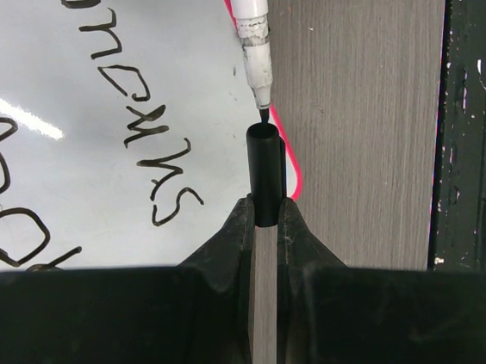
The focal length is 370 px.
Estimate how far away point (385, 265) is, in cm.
38.1
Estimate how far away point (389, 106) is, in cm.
36.8
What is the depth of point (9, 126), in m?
0.212
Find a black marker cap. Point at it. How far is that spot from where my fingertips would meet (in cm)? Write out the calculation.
Where the fingertips would meet: at (263, 208), depth ≈ 14.9 cm
Black marker cap: at (266, 157), depth ≈ 12.1 cm
Forward = object depth - fingertip depth = 12.1 - 14.9 = -2.8 cm
Right of the fingertips ≈ 0.1 cm
Down from the fingertips ≈ -2.0 cm
Total distance = √(forward² + right² + down²) = √((-2.8)² + 0.1² + (-2.0)²) = 3.4 cm
